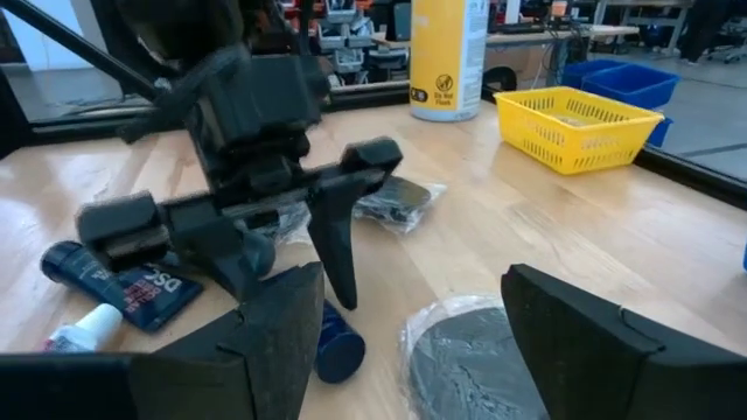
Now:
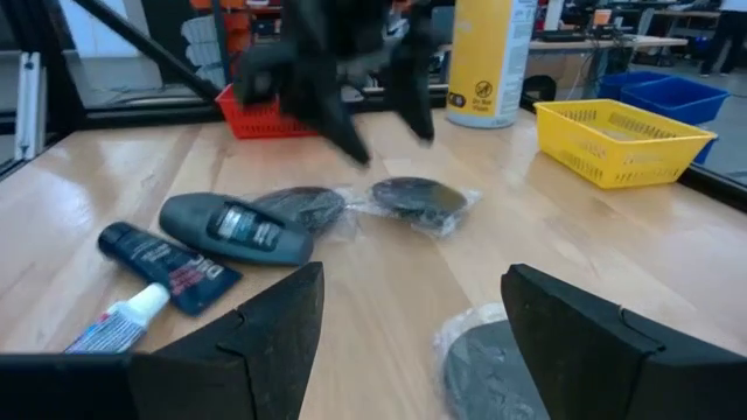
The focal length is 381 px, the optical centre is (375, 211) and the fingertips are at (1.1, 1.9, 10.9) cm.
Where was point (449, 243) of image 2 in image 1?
[414, 238]
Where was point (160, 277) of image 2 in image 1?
[113, 295]
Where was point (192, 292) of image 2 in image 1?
[147, 308]
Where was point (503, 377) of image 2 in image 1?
[469, 369]
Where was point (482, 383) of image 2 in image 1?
[449, 377]
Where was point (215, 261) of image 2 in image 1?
[172, 275]
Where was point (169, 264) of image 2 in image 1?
[122, 281]
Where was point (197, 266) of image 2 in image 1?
[153, 281]
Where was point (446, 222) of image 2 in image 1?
[410, 217]
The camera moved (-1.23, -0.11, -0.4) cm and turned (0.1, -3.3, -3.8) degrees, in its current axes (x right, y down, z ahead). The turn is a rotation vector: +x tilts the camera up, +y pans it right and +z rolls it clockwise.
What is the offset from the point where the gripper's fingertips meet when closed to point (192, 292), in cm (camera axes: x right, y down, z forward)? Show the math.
Same point in image 1: (147, 308)
Lens distortion: small
Without the rotation = (147, 308) rotated by (-0.1, 3.3, 3.8) degrees = (170, 291)
Disparity in x = 170 − 192 = -22 px
Pixels from centre = 170 − 375 = -205 px
Depth = (focal length × move right − pixels from centre × move ahead) / disparity = (381 × (-1.23) − (-205) × (-0.4)) / (-22) = (-468.63 − 82) / (-22) = -550.63 / (-22) = 25.0 cm
Right of the camera ≈ -12.2 cm
Down from the camera ≈ 5.3 cm
From the fingertips = (right, down, depth) − fingertips = (-12.2, 5.3, 25.0) − (1.1, 1.9, 10.9) = (-13.3, 3.4, 14.1) cm
Between the fingers? no
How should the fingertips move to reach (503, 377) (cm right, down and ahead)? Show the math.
Same point in image 1: (469, 369)
Lens distortion: small
Without the rotation = (469, 369) rotated by (-0.1, 3.3, 3.8) degrees = (482, 379)
Disparity in x = 482 − 503 = -21 px
Pixels from centre = 482 − 375 = 107 px
Depth = (focal length × move right − pixels from centre × move ahead) / disparity = (381 × (-1.23) − 107 × (-0.4)) / (-21) = (-468.63 − (-42.8)) / (-21) = -425.83 / (-21) = 20.3 cm
Right of the camera = (x − centre x) × depth / focal length = (503 − 375) × 20.3 / 381 = 6.8 cm
Down from the camera = (y − centre y) × depth / focal length = (377 − 211) × 20.3 / 381 = 8.8 cm
From the fingertips = (right, down, depth) − fingertips = (6.8, 8.8, 20.3) − (1.1, 1.9, 10.9) = (5.7, 6.9, 9.4) cm
Between the fingers? no
